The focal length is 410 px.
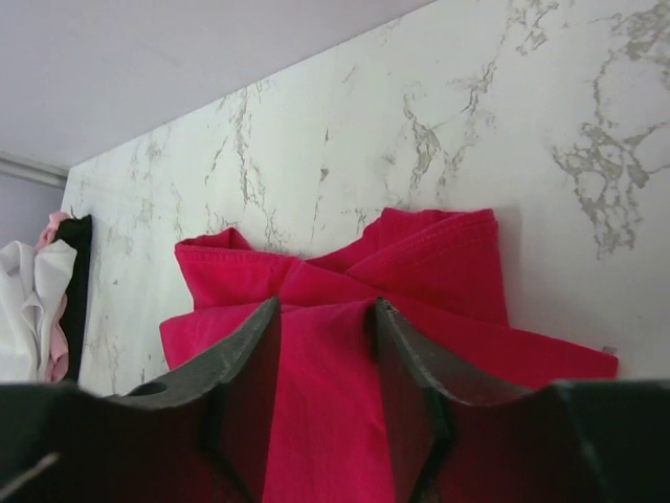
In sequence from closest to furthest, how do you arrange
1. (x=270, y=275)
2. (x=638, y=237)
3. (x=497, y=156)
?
(x=638, y=237), (x=497, y=156), (x=270, y=275)

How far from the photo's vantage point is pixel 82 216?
22.16 inches

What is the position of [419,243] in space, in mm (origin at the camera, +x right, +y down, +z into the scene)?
(35, -4, 167)

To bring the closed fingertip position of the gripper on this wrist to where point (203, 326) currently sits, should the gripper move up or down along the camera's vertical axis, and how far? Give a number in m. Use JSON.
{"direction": "down", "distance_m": 0.024}

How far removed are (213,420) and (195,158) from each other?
341mm

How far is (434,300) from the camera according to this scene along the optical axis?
0.541 feet

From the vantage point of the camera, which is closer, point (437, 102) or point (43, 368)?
point (437, 102)

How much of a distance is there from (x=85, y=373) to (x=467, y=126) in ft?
1.518

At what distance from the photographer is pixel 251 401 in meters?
0.090

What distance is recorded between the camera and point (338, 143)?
0.810 feet

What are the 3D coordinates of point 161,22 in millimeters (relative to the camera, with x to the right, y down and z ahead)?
(-113, -151, 267)

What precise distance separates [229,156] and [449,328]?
0.240m

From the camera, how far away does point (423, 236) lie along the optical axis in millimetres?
166

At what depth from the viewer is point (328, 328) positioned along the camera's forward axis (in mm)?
158

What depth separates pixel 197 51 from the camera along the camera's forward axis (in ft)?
0.968

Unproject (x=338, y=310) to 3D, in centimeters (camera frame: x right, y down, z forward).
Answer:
(0.2, 2.3, 15.9)

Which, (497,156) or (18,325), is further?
(18,325)

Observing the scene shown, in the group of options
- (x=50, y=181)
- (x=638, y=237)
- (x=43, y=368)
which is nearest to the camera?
(x=638, y=237)

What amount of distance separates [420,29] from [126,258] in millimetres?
362

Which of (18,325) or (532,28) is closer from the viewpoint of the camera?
(532,28)

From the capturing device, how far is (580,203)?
0.500 feet

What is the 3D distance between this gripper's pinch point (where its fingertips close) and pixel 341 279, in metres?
0.046

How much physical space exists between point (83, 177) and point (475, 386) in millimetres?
666

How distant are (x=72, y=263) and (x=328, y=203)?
38.8 cm

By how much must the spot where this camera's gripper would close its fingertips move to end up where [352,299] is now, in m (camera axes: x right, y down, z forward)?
(0.011, 0.000, 0.038)

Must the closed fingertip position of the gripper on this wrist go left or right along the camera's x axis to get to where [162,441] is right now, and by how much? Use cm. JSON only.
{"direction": "left", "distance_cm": 1.9}

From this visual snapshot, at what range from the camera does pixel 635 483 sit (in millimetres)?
29
